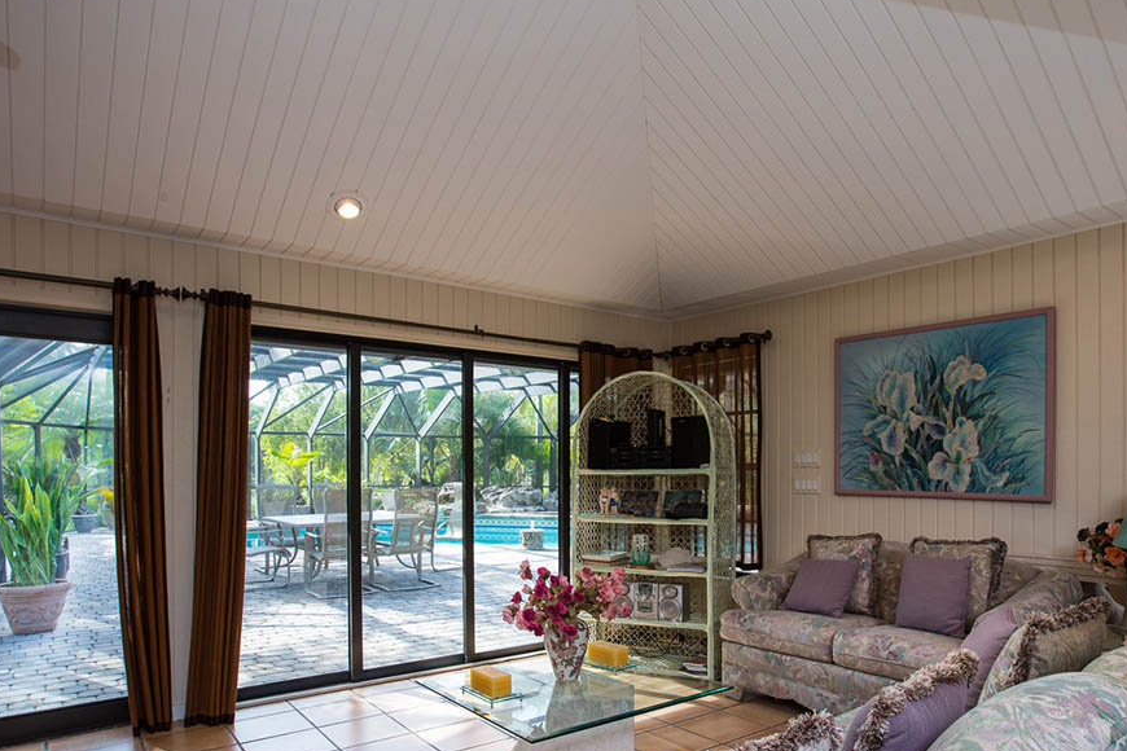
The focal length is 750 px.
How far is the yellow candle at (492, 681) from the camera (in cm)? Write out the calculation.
Opposite edges: (467, 683), (511, 683)
Physical size ≈ 17.4 cm
Apparent size = 511 - 467 = 44 px
Depth = focal length · physical size / apparent size = 750 · 17.4 / 44 = 296.6 cm
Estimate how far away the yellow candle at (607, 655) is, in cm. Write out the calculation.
Opposite edges: (587, 651), (629, 659)
Physical size ≈ 20.2 cm
Apparent size = √((629 - 587)² + (659 - 651)²) = 43 px
Depth = focal length · physical size / apparent size = 750 · 20.2 / 43 = 352.3 cm
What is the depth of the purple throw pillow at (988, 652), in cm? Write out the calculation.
Opposite edges: (1014, 619), (966, 706)
Physical size ≈ 31.8 cm
Apparent size = √((1014 - 966)² + (706 - 619)²) = 99 px
Depth = focal length · physical size / apparent size = 750 · 31.8 / 99 = 240.9 cm
